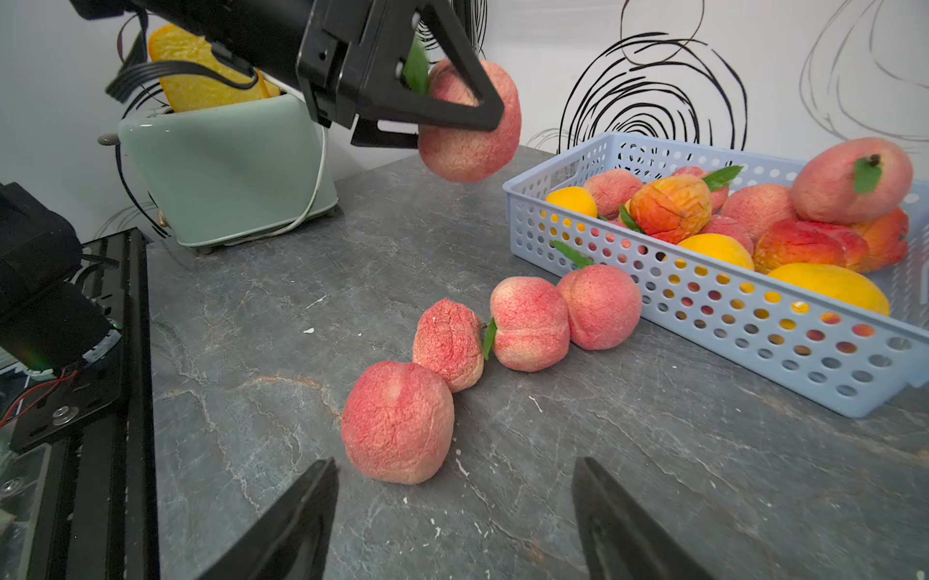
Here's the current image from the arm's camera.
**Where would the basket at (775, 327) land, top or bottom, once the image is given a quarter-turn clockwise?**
bottom

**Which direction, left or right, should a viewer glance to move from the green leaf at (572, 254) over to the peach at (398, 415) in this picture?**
left

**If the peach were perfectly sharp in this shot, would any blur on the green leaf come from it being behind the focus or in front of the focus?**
behind the focus

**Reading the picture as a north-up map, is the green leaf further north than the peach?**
yes

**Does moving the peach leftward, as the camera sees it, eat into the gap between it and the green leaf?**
no

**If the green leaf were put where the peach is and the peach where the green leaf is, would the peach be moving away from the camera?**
yes

